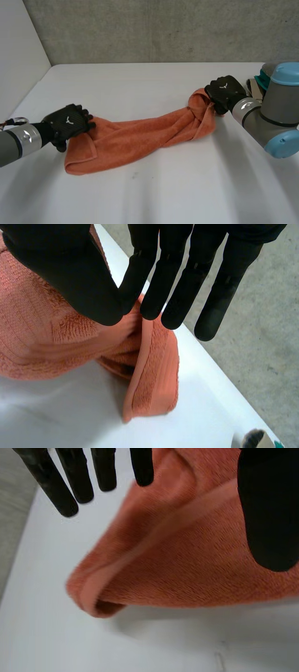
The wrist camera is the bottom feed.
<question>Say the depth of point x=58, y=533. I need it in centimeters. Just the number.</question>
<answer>43.3</answer>
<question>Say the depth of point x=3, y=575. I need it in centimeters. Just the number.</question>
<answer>56.1</answer>
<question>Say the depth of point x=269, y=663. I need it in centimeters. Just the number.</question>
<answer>14.0</answer>
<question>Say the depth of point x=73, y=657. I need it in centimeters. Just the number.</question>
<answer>26.4</answer>
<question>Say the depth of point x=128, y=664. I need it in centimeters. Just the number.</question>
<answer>20.5</answer>
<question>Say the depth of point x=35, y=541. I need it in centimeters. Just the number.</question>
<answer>51.2</answer>
